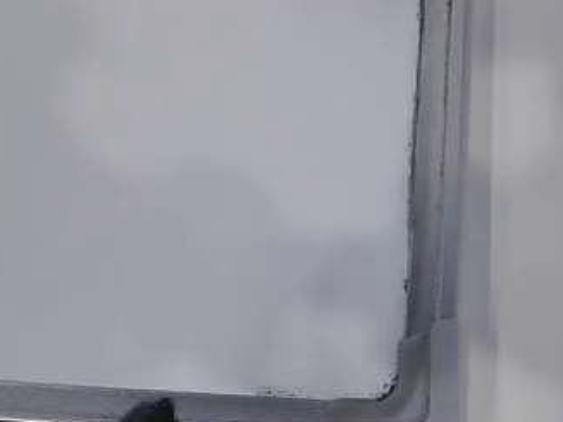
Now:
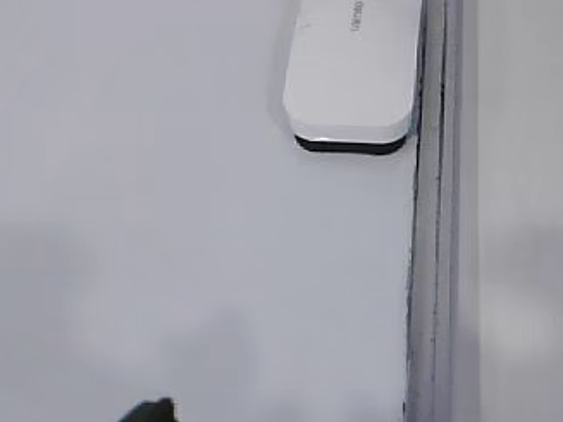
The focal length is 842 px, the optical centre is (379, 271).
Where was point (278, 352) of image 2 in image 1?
[266, 218]
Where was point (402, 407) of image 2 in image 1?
[403, 284]
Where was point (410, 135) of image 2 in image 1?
out of view
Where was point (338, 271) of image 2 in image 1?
[332, 121]
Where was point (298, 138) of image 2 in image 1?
out of view
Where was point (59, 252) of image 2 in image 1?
[12, 99]
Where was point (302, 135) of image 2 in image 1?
out of view
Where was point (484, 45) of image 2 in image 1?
out of view
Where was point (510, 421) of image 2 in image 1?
[523, 296]
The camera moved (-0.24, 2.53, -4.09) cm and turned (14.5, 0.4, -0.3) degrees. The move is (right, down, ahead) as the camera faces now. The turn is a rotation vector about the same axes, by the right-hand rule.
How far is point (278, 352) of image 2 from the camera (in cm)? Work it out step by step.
In image 1: (266, 218)
Lens distortion: small
Corrected for the turn = (266, 218) rotated by (-14.5, -0.4, 0.3) degrees = (258, 433)
Parallax in y = 433 - 352 = 81 px
Pixels from centre = 433 - 271 = 162 px
Depth = (focal length · move down - pixels from centre · move ahead) / parallax = (842 · 2.53 - 162 · (-4.09)) / 81 = (2130.26 - (-662.58)) / 81 = 2792.84 / 81 = 34.5 cm
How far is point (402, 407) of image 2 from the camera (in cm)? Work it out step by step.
In image 1: (403, 284)
Lens distortion: small
Corrected for the turn = (403, 284) rotated by (-14.5, -0.4, 0.3) degrees = (397, 503)
Parallax in y = 503 - 407 = 96 px
Pixels from centre = 503 - 271 = 232 px
Depth = (focal length · move down - pixels from centre · move ahead) / parallax = (842 · 2.53 - 232 · (-4.09)) / 96 = (2130.26 - (-948.88)) / 96 = 3079.14 / 96 = 32.1 cm
